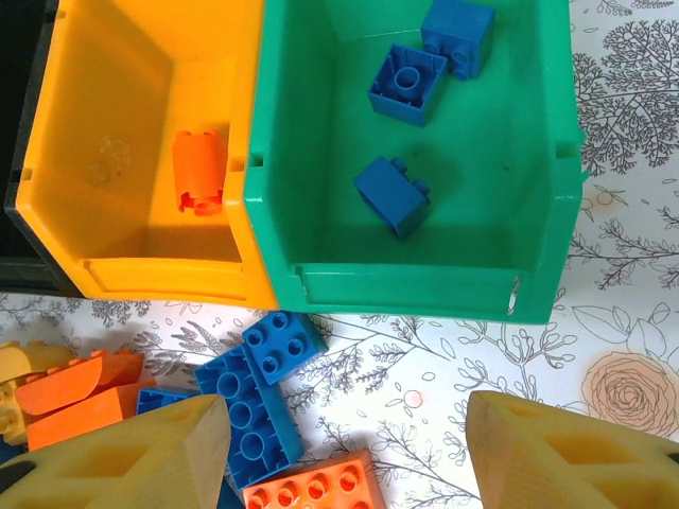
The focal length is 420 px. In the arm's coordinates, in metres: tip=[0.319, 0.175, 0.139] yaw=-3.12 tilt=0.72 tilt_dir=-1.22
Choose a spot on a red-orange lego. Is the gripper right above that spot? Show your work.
Red-orange lego: at (343, 481)
Spot straight below the gripper: (414, 378)
Offset right in the image ≈ -0.033 m
Offset up in the image ≈ -0.045 m
Image right, in the arm's axes = (cos(yaw), sin(yaw)) = (cos(-3.12), sin(-3.12)) = (-1.000, -0.022)
Image up, in the arm's axes = (-sin(yaw), cos(yaw)) = (0.022, -1.000)
Move = offset right · image right + offset up · image up = -0.033 · (-1.000, -0.022) + (-0.045) · (0.022, -1.000) = (0.032, 0.046) m
Target = tip + move = (0.319, 0.175) + (0.032, 0.046) = (0.351, 0.221) m
Distance to move = √(0.032² + 0.046²) = 0.056 m
Lined up (within 0.02 m)? 0.056 ≥ 0.02, so no
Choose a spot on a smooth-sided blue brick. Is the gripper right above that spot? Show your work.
Smooth-sided blue brick: at (267, 445)
Spot straight below the gripper: (414, 378)
Offset right in the image ≈ -0.071 m
Offset up in the image ≈ -0.030 m
Image right, in the arm's axes = (cos(yaw), sin(yaw)) = (cos(-3.12), sin(-3.12)) = (-1.000, -0.022)
Image up, in the arm's axes = (-sin(yaw), cos(yaw)) = (0.022, -1.000)
Move = offset right · image right + offset up · image up = -0.071 · (-1.000, -0.022) + (-0.030) · (0.022, -1.000) = (0.070, 0.032) m
Target = tip + move = (0.319, 0.175) + (0.070, 0.032) = (0.389, 0.207) m
Distance to move = √(0.070² + 0.032²) = 0.077 m
Lined up (within 0.02 m)? 0.077 ≥ 0.02, so no
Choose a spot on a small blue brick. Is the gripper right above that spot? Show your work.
Small blue brick: at (283, 339)
Spot straight below the gripper: (414, 378)
Offset right in the image ≈ -0.063 m
Offset up in the image ≈ 0.020 m
Image right, in the arm's axes = (cos(yaw), sin(yaw)) = (cos(-3.12), sin(-3.12)) = (-1.000, -0.022)
Image up, in the arm's axes = (-sin(yaw), cos(yaw)) = (0.022, -1.000)
Move = offset right · image right + offset up · image up = -0.063 · (-1.000, -0.022) + 0.020 · (0.022, -1.000) = (0.063, -0.019) m
Target = tip + move = (0.319, 0.175) + (0.063, -0.019) = (0.382, 0.156) m
Distance to move = √(0.063² + (-0.019)²) = 0.066 m
Lined up (within 0.02 m)? 0.066 ≥ 0.02, so no
